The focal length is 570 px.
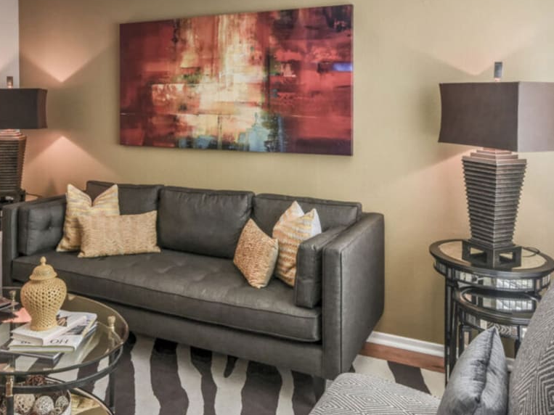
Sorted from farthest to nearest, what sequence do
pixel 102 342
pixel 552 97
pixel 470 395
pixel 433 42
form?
1. pixel 433 42
2. pixel 552 97
3. pixel 102 342
4. pixel 470 395

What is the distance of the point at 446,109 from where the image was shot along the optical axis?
288 centimetres

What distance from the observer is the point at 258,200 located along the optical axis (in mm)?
3538

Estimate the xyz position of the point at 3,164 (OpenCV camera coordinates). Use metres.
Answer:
(-2.04, -0.32, 4.07)

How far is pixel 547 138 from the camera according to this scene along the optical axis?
2.60m

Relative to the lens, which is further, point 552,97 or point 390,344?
point 390,344

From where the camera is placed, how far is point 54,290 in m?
2.13

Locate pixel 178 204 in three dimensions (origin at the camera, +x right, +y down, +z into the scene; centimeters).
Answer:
(-65, -2, 367)

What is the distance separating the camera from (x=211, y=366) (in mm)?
3103

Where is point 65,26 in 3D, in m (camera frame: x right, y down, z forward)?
(-1.68, -1.45, 4.37)

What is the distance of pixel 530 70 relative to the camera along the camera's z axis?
10.1ft

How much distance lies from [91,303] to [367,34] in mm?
2182

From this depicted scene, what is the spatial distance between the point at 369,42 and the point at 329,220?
1.08 metres

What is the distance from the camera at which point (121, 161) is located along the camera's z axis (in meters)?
4.26

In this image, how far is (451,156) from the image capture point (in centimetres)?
325

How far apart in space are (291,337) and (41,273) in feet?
3.93

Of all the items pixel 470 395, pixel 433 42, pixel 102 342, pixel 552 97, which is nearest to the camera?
pixel 470 395

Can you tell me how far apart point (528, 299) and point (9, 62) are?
4153mm

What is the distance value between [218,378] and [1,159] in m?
2.42

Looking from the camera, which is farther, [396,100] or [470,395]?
[396,100]

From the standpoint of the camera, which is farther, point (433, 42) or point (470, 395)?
point (433, 42)

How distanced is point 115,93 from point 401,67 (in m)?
2.14

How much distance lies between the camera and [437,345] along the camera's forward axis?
340 cm
